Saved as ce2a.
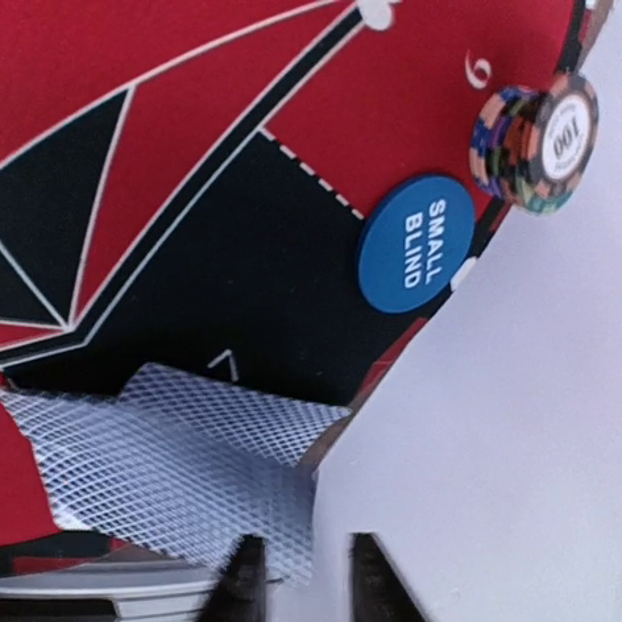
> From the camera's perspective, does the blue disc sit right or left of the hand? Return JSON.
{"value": "right"}
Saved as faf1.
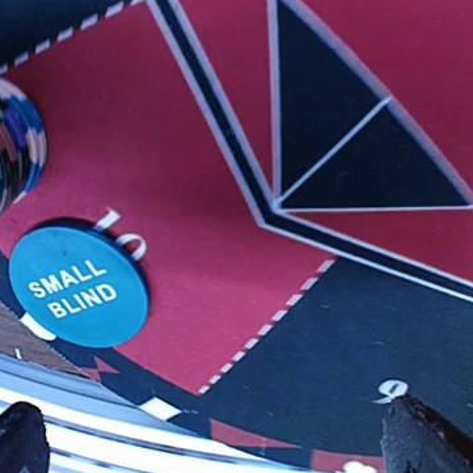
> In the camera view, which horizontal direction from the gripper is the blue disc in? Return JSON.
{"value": "left"}
